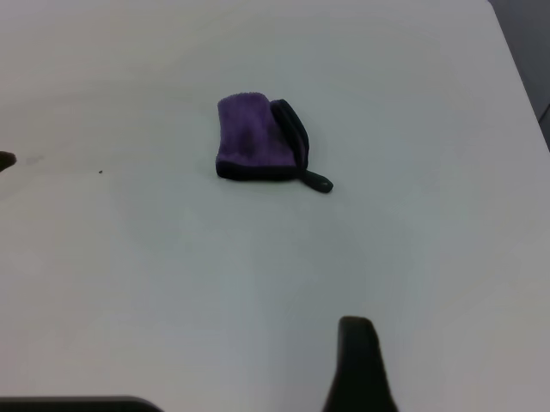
### Camera-to-rag at column 258, row 148 range?
57.6 centimetres.

### Which of the spot at column 346, row 384 and the spot at column 363, row 17 is the camera farther from?
The spot at column 363, row 17 lies farther out.

### What's the distance between the spot at column 182, row 229 and the rag at column 258, row 148?
Looks like 12.3 centimetres.

### How far does the camera sit from the spot at column 173, row 173?
Close to 58.3 centimetres.

### So how far away from us is the spot at column 416, row 236 in this picture?
I'd say 54.1 centimetres.

### How long would a straight line from the spot at column 346, row 384 to the spot at column 448, row 302 be?
Approximately 44.0 centimetres.

